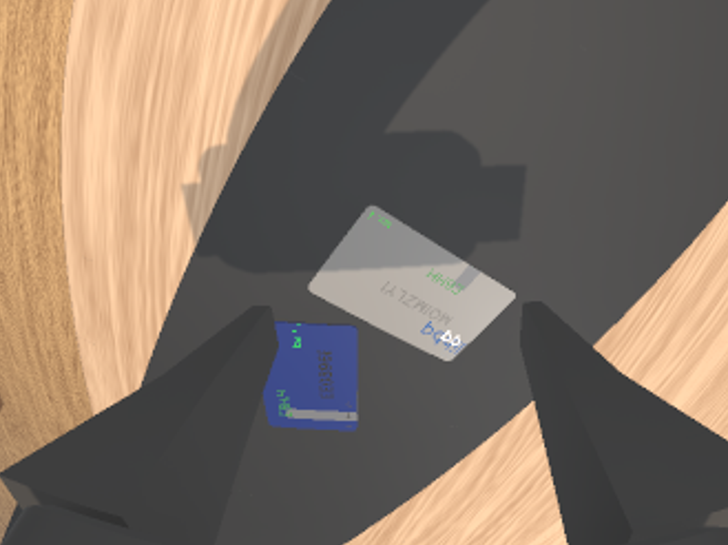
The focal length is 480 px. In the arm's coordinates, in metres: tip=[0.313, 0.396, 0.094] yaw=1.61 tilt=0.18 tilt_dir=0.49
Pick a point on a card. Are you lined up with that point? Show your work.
Card: pixel (410, 286)
Spot straight below the gripper: (390, 216)
Gap right in the image ≈ 0.007 m
Gap up in the image ≈ -0.037 m
Image right, in the arm's axes = (cos(yaw), sin(yaw)) = (cos(1.61), sin(1.61)) = (-0.039, 0.999)
Image up, in the arm's axes = (-sin(yaw), cos(yaw)) = (-0.999, -0.039)
Move = gap right * image right + gap up * image up = 0.007 * (-0.039, 0.999) + (-0.037) * (-0.999, -0.039) = (0.037, 0.008) m
Target = tip + move = (0.313, 0.396) + (0.037, 0.008) = (0.350, 0.404) m
Distance to move = sqrt(0.037^2 + 0.008^2) = 0.038 m
Lined up (within 0.02 m)? 0.038 >= 0.02, so no
